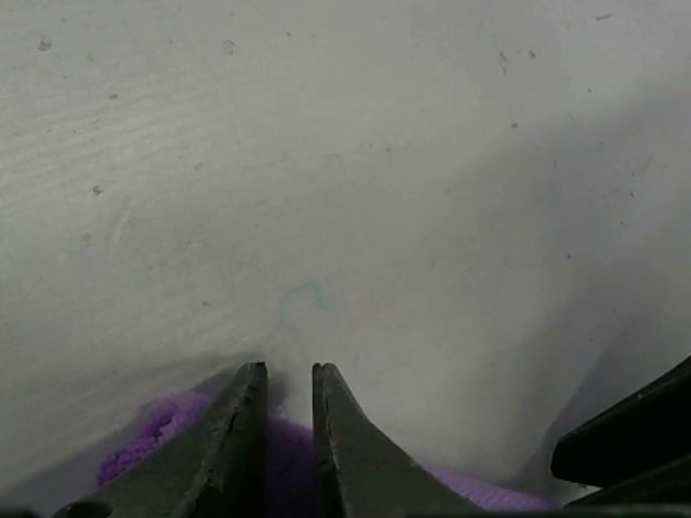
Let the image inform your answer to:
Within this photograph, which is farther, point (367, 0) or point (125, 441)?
point (367, 0)

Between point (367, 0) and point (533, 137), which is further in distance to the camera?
point (533, 137)

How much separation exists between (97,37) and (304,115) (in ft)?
0.172

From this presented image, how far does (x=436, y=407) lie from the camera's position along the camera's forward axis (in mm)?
185

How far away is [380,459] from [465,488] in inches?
3.76

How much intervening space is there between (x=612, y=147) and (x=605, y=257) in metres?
0.042

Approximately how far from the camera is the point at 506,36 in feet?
0.703

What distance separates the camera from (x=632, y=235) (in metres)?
0.247

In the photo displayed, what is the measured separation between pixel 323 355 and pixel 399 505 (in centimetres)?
9.1

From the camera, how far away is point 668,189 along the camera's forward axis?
0.264 metres

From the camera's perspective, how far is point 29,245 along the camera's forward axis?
12.7 centimetres

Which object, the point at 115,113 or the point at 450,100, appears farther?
the point at 450,100

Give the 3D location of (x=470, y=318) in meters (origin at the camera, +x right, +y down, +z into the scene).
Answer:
(0.037, 0.017, 0.195)

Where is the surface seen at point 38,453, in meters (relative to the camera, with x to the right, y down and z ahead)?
(-0.060, 0.038, 0.125)

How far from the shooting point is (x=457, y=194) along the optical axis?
0.196 metres

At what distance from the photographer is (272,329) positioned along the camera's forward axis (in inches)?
6.17

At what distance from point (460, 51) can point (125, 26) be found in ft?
0.337

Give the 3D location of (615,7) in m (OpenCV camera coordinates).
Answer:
(0.103, -0.096, 0.253)

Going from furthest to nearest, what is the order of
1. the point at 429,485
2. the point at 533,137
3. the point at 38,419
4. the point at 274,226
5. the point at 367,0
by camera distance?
1. the point at 533,137
2. the point at 367,0
3. the point at 274,226
4. the point at 38,419
5. the point at 429,485

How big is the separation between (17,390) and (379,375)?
0.288 feet

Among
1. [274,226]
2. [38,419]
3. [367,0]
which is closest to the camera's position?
[38,419]

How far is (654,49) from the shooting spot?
267 mm

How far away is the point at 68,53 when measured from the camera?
0.441 feet
